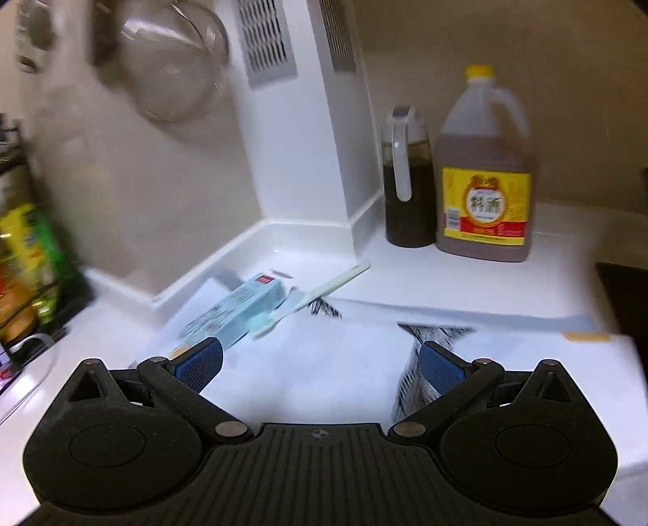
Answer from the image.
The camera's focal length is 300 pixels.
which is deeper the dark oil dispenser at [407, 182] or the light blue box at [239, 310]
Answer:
the dark oil dispenser
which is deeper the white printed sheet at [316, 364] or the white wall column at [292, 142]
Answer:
the white wall column
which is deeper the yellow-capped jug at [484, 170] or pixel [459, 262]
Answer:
pixel [459, 262]
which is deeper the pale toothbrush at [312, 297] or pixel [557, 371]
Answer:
the pale toothbrush at [312, 297]
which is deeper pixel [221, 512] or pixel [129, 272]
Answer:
pixel [129, 272]
